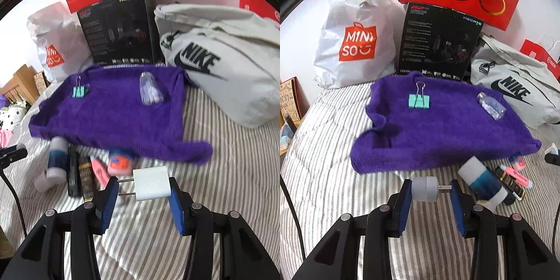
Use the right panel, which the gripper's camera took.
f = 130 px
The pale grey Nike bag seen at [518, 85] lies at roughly 28.2 centimetres from the camera.
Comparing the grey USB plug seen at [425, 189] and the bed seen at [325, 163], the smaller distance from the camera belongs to the grey USB plug.
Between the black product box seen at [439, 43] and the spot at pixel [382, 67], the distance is 16.5 centimetres.
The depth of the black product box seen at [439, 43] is 29.0 centimetres.
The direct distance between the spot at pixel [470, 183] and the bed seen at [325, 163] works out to 22.1 centimetres.
